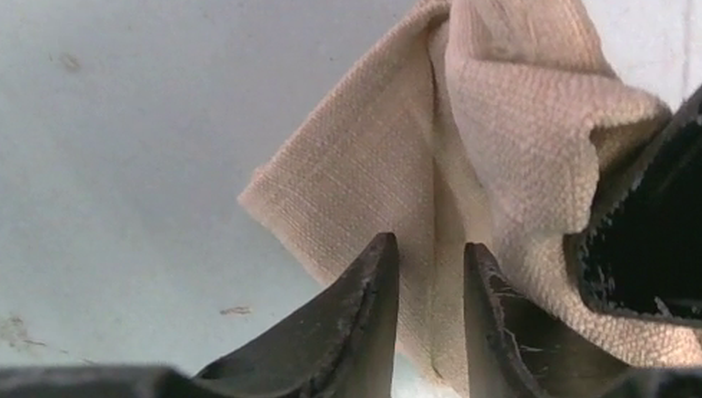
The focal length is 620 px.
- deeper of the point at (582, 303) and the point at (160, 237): point at (160, 237)
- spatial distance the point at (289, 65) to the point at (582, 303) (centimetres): 10.9
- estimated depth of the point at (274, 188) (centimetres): 15.8
